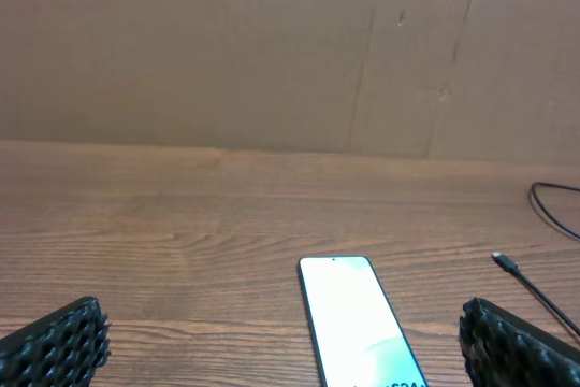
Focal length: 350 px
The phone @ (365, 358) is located 20.9 centimeters from the end effector's fingertips.
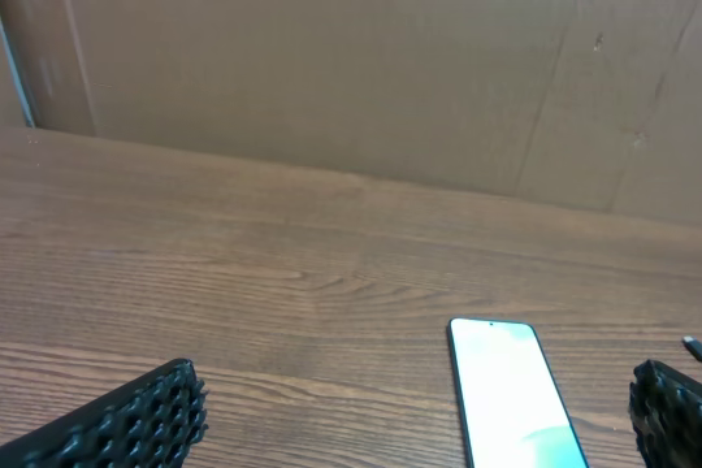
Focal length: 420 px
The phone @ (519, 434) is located 21.8 centimeters from the end effector's fingertips.
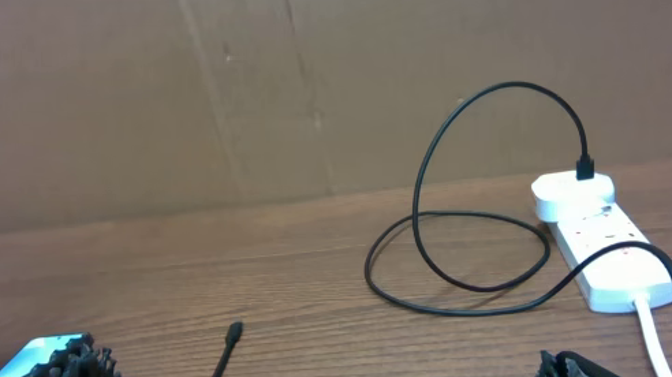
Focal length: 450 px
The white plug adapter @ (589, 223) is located 38.3 centimeters from the end effector's fingertips.
